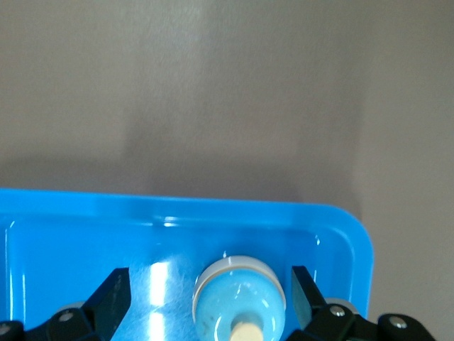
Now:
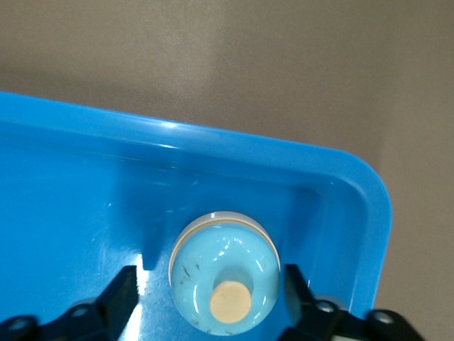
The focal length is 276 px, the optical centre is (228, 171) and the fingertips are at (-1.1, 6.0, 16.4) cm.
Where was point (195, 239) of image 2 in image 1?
[212, 286]
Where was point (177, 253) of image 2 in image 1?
[199, 298]
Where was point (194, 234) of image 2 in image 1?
[211, 280]
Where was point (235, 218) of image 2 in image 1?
[242, 262]
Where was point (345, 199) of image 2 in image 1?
[334, 240]
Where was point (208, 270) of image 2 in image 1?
[226, 314]
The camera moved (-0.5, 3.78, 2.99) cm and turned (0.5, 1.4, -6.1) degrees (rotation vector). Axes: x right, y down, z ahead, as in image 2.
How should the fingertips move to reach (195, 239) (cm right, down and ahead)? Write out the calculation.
Same point in image 1: (212, 286)
Lens distortion: small
Without the rotation = (212, 286) rotated by (-0.5, -1.4, 6.1) degrees = (193, 286)
Parallax in y = 286 - 239 = 47 px
Pixels from centre = 286 - 171 = 115 px
Depth = (focal length * move down - pixels from centre * move ahead) / parallax = (276 * 3.78 - 115 * 2.99) / 47 = (1043.28 - 343.85) / 47 = 699.43 / 47 = 14.9 cm
Right of the camera = (x - centre x) * depth / focal length = (195 - 228) * 14.9 / 276 = -1.8 cm
Down from the camera = (y - centre y) * depth / focal length = (239 - 171) * 14.9 / 276 = 3.7 cm
Offset = (right, down, depth) - fingertips = (-1.8, 3.7, 14.9) - (-1.1, 6.0, 16.4) = (-0.7, -2.3, -1.5) cm
Between the fingers? no
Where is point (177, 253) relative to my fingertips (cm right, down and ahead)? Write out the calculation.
Same point in image 1: (199, 298)
Lens distortion: small
Without the rotation = (199, 298) rotated by (-0.5, -1.4, 6.1) degrees = (178, 297)
Parallax in y = 297 - 253 = 44 px
Pixels from centre = 297 - 171 = 126 px
Depth = (focal length * move down - pixels from centre * move ahead) / parallax = (276 * 3.78 - 126 * 2.99) / 44 = (1043.28 - 376.74) / 44 = 666.54 / 44 = 15.1 cm
Right of the camera = (x - centre x) * depth / focal length = (177 - 228) * 15.1 / 276 = -2.8 cm
Down from the camera = (y - centre y) * depth / focal length = (253 - 171) * 15.1 / 276 = 4.5 cm
Offset = (right, down, depth) - fingertips = (-2.8, 4.5, 15.1) - (-1.1, 6.0, 16.4) = (-1.7, -1.5, -1.3) cm
Between the fingers? maybe
